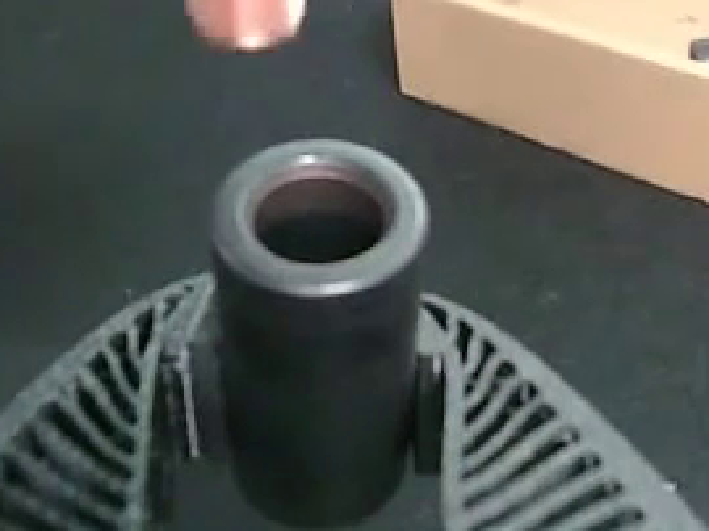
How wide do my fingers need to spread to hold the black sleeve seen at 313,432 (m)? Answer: 0.024m
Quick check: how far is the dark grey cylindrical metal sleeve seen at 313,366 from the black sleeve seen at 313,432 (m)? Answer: 0.010m
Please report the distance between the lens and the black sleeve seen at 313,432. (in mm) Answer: 114mm
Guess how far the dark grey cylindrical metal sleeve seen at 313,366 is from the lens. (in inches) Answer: 4.2in
